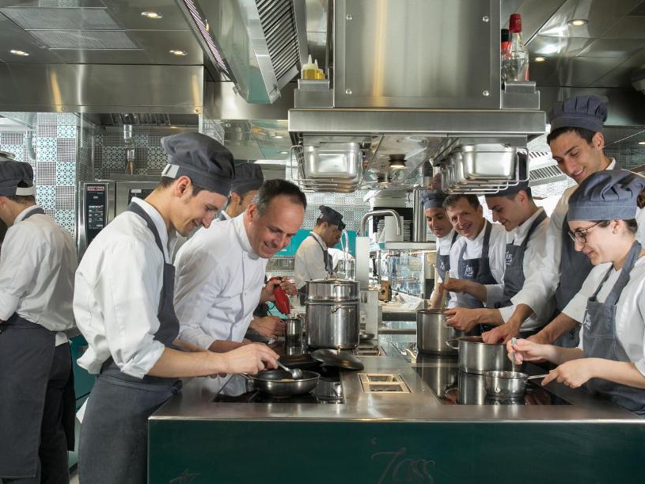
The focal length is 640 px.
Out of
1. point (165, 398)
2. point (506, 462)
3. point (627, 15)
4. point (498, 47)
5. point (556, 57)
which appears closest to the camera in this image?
point (506, 462)

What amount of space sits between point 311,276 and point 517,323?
3.72 meters

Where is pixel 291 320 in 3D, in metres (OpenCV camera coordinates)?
(-0.15, 0.38, 3.08)

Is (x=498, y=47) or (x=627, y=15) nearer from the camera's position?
(x=498, y=47)

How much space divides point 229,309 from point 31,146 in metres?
3.66

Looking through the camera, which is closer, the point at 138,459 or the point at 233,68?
the point at 138,459

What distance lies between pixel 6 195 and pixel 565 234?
2859 mm

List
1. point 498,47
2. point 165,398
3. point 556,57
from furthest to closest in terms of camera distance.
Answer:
point 556,57 > point 498,47 > point 165,398

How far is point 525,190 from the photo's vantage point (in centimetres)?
334

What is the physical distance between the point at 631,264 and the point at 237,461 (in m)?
1.34

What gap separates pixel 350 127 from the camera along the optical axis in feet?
7.50

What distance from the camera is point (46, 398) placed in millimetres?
3396

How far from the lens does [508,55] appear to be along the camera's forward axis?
8.06ft

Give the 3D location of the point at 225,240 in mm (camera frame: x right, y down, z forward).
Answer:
(-401, -7, 2660)

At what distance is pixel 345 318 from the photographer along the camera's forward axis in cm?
263

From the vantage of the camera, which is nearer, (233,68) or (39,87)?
(233,68)

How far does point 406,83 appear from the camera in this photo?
241cm

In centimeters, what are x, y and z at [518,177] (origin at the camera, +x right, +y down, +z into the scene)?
(77, -25, 251)

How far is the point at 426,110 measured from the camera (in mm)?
2305

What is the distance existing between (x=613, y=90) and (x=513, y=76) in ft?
13.3

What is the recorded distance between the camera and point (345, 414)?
1.74 m

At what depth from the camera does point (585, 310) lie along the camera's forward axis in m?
2.37

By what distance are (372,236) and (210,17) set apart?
904 centimetres
